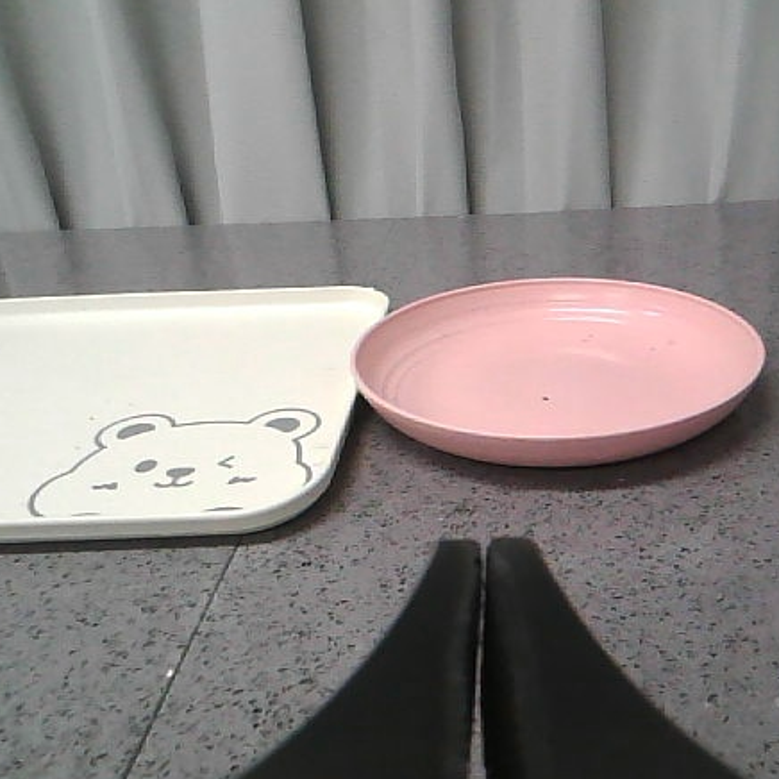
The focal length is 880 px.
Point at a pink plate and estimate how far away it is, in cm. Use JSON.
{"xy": [547, 374], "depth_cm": 44.8}
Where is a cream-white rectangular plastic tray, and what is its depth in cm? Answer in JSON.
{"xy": [161, 411], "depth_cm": 43.5}
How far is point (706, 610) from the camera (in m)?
0.29
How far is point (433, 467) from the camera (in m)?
0.38
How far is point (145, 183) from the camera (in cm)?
79.8
